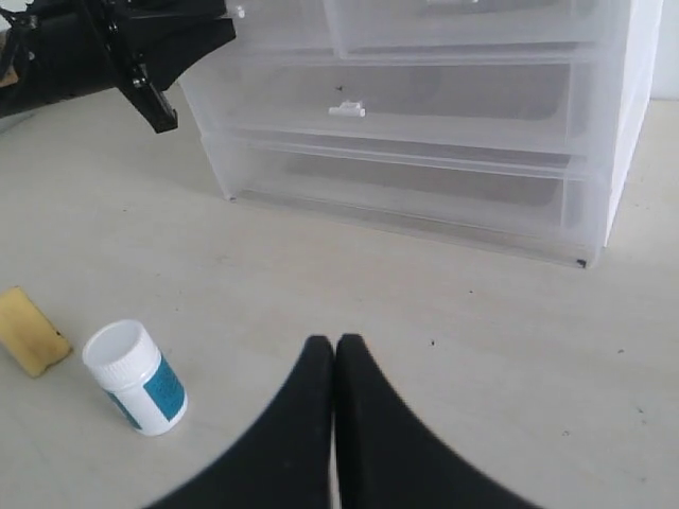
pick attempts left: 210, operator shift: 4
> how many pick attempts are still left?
there are 210 pick attempts left.
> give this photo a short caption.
a robot's view of a tabletop with clear plastic drawers and a few small items.
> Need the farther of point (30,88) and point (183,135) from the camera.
point (183,135)
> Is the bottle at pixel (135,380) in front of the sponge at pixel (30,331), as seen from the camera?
Yes.
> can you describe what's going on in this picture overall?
a dark gripper reaches in from the bottom edge over a pale tabletop, with a white and teal bottle and a yellowish block off to the left. a clear plastic drawer unit stands at the back, and another dark robot arm or gripper comes in at the upper left.
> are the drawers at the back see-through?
yes, they're translucent
